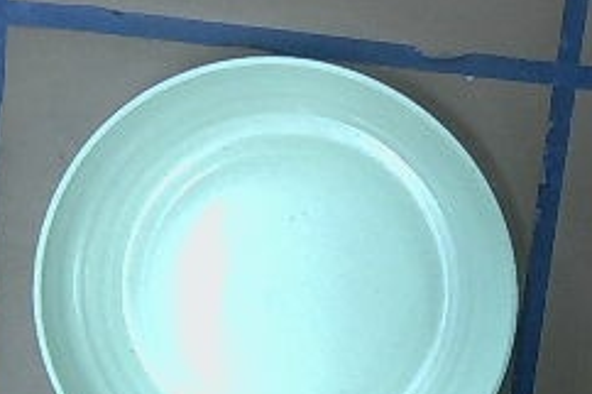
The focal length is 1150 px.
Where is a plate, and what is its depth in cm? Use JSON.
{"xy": [277, 280], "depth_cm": 48.2}
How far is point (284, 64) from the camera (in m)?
0.450
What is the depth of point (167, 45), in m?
0.470
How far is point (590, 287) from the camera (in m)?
0.492
